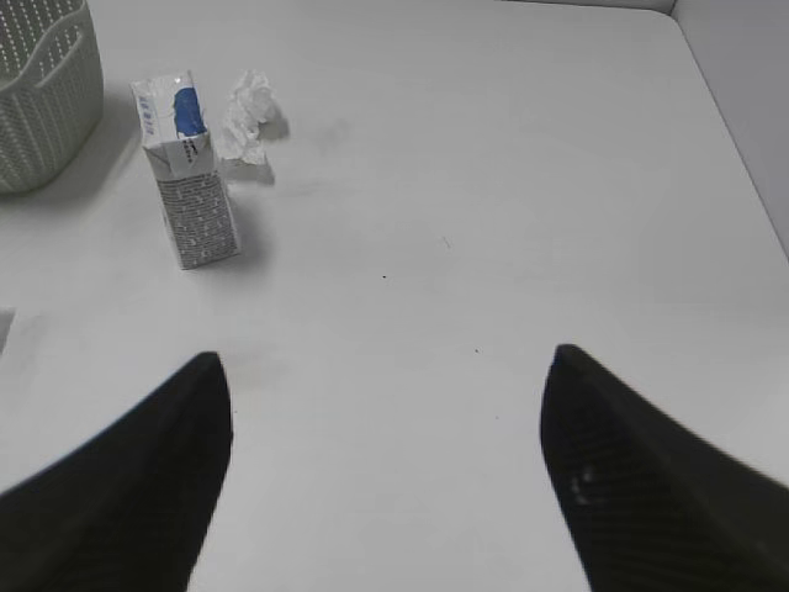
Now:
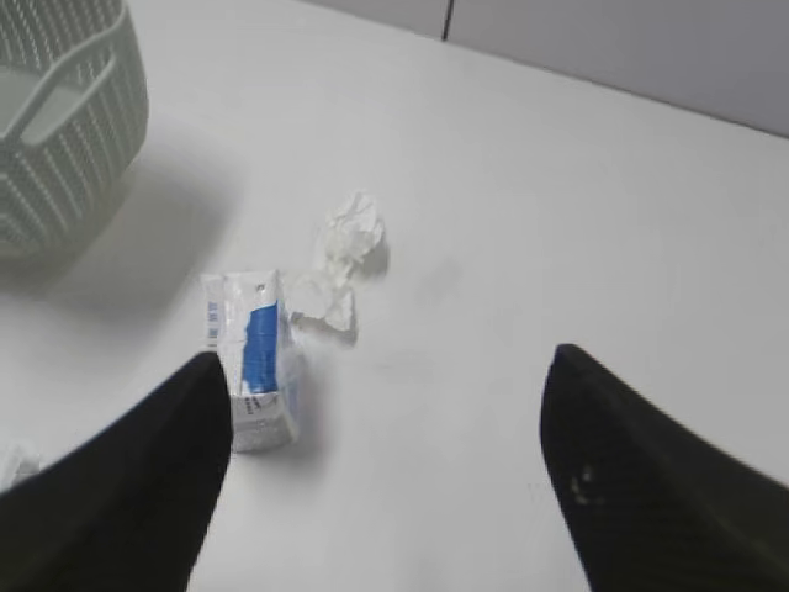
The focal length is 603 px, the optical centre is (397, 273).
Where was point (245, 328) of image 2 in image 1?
[173, 105]
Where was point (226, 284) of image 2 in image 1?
[150, 84]
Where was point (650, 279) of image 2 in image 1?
[498, 104]
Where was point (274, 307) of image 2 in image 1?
[193, 89]
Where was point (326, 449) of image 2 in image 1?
[266, 251]
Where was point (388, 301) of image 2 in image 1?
[295, 153]
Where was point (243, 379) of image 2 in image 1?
[178, 132]
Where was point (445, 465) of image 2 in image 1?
[368, 242]
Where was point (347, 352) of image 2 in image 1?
[267, 188]
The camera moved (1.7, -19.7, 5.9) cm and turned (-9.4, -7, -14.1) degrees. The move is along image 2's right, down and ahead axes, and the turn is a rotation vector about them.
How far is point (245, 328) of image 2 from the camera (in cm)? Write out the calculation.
Match in image 1: (173, 105)
Lens distortion: small
Without the rotation = (173, 105) rotated by (9.4, 7, 14.1) degrees = (302, -43)
Disparity in y = -43 − 328 = -371 px
Pixels from centre = -43 − 273 = -316 px
Depth = (focal length × move down − pixels from centre × move ahead) / disparity = (603 × (-19.7) − (-316) × 5.9) / (-371) = (-11879.1 − (-1864.4)) / (-371) = -10014.7 / (-371) = 27.0 cm
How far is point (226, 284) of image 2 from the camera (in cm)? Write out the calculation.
Match in image 1: (150, 84)
Lens distortion: small
Without the rotation = (150, 84) rotated by (9.4, 7, 14.1) degrees = (284, -70)
Disparity in y = -70 − 284 = -354 px
Pixels from centre = -70 − 273 = -343 px
Depth = (focal length × move down − pixels from centre × move ahead) / disparity = (603 × (-19.7) − (-343) × 5.9) / (-354) = (-11879.1 − (-2023.7)) / (-354) = -9855.4 / (-354) = 27.8 cm
